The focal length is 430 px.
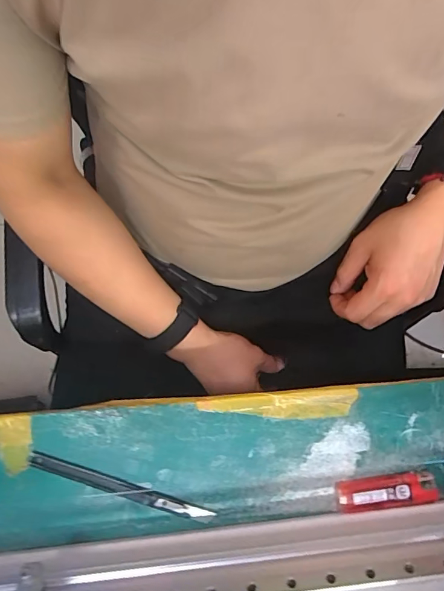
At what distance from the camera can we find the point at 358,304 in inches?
16.81

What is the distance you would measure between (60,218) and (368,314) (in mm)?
309

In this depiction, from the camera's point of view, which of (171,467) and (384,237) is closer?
(171,467)

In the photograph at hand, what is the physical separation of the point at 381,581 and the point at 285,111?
0.298 meters

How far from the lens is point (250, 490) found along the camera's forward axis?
1.128 feet

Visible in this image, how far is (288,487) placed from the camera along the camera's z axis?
1.135 ft

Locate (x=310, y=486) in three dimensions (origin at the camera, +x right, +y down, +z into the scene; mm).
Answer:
(71, 154, 347)

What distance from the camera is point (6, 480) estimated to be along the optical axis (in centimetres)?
34.2

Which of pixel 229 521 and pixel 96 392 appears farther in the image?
pixel 96 392

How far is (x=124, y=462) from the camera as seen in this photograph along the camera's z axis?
34.6 cm

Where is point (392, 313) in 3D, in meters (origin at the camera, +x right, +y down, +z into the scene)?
(0.173, 0.019, 0.436)

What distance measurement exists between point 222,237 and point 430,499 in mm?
276

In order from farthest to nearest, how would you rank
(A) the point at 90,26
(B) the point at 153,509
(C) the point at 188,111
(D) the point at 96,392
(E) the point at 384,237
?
(D) the point at 96,392, (E) the point at 384,237, (B) the point at 153,509, (C) the point at 188,111, (A) the point at 90,26

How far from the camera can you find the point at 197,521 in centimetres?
33.7

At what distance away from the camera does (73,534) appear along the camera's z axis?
1.105 ft

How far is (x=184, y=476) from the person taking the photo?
342 millimetres

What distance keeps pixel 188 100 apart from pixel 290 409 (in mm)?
246

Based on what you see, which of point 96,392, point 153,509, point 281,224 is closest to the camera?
point 153,509

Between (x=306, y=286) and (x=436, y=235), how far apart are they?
19.3 centimetres

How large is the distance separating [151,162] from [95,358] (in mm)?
273

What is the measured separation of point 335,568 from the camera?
278 millimetres

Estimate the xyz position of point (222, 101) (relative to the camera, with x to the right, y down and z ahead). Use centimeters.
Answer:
(0.0, -11.4, 24.9)
